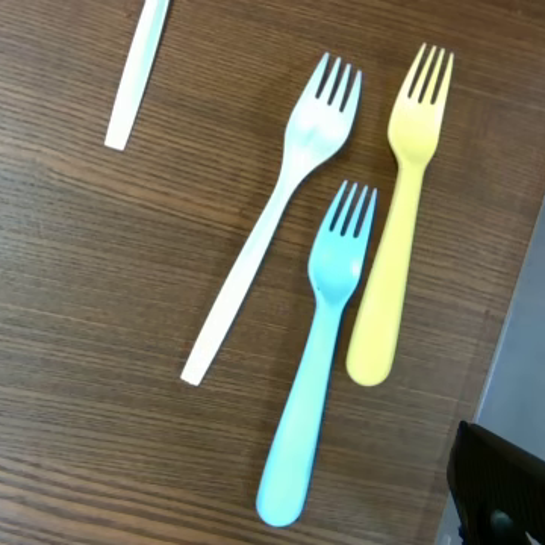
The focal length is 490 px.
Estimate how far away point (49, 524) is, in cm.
21.5
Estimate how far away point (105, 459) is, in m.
0.22
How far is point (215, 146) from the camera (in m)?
0.23
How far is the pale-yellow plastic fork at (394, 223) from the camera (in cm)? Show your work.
Real size ≈ 16.7 cm
Edge pixels: (363, 385), (430, 46)
Size in the image = sqrt((430 - 363)^2 + (385 - 46)^2) = 346 px
Distance from the camera = focal length * real size / size in the image = 490 * 16.7 / 346 = 23.7 cm
